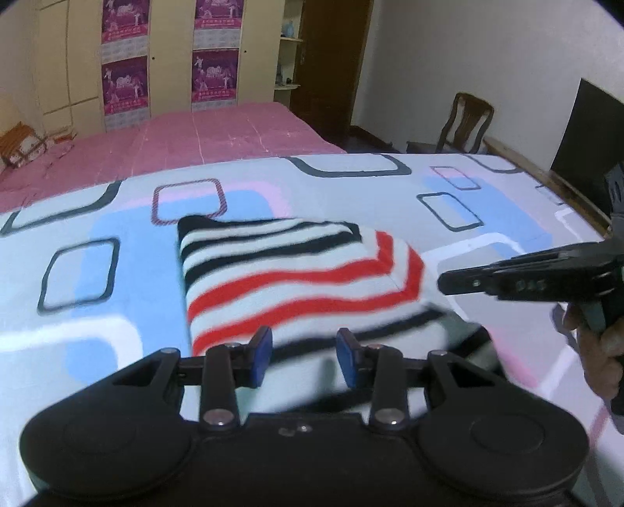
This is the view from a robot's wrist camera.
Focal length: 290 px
Which one is more in the foreground, the patterned sheet at pixel column 117, row 332 or the spot at pixel column 133, row 167?
=> the patterned sheet at pixel column 117, row 332
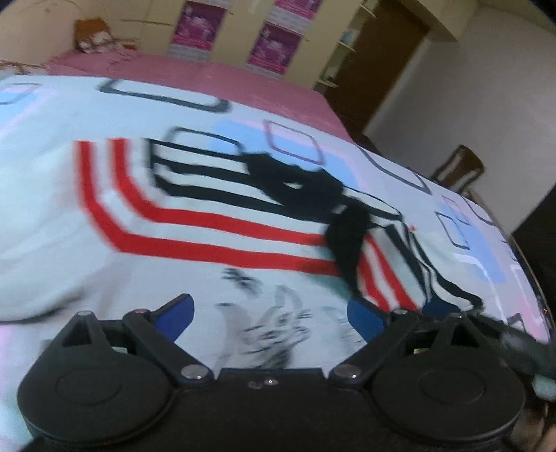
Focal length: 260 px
Which one is more in the foreground, the spot at pixel column 124, row 290 or the white red-and-black striped sweater at pixel column 195, row 223?
=> the spot at pixel column 124, row 290
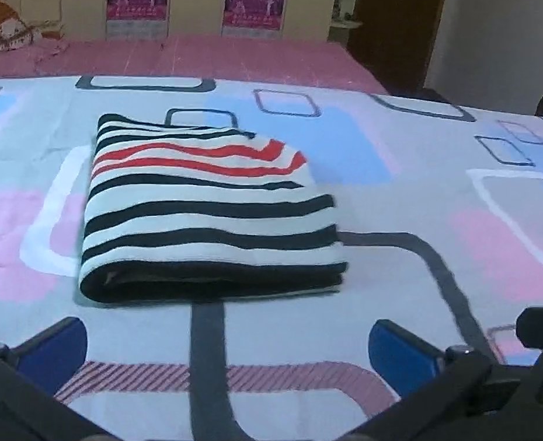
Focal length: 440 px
Which one is more in the foreground, the folded striped garment at pixel column 205, row 209 or the bed at pixel column 503, row 244?
=> the folded striped garment
